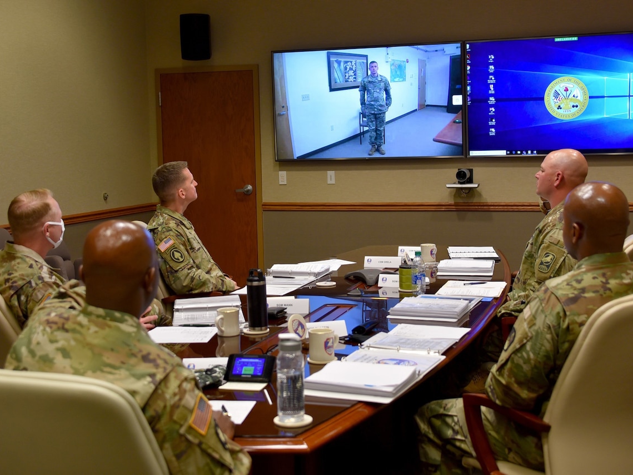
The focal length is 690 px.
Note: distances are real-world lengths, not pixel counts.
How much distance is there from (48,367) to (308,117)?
4.72 metres

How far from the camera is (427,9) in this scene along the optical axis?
5604mm

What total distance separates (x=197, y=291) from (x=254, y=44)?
3308 millimetres

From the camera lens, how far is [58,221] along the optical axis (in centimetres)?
278

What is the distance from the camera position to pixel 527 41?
5324mm

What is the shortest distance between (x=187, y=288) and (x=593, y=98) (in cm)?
358

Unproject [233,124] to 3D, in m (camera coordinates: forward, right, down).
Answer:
(6.16, -0.74, -1.00)

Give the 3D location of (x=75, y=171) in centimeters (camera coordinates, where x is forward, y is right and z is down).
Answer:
(536, -186, -51)

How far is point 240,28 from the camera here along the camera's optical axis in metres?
6.06

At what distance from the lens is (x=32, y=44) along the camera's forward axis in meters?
4.85

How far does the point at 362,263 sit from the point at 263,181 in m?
2.38

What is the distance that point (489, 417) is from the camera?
1968mm

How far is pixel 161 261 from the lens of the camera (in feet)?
11.0

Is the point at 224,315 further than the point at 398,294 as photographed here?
No

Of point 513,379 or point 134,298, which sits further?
point 513,379

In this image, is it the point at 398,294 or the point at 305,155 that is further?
the point at 305,155

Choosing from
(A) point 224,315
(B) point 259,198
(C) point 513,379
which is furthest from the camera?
(B) point 259,198

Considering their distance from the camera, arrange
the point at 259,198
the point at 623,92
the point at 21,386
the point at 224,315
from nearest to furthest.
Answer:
1. the point at 21,386
2. the point at 224,315
3. the point at 623,92
4. the point at 259,198

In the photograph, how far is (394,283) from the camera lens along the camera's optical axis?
3.30 meters

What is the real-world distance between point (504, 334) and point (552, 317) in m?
1.16

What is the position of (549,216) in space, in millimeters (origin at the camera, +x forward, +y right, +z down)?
(3170, 1078, -96)

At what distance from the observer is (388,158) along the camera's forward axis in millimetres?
5788

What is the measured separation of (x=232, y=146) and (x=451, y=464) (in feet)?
14.6
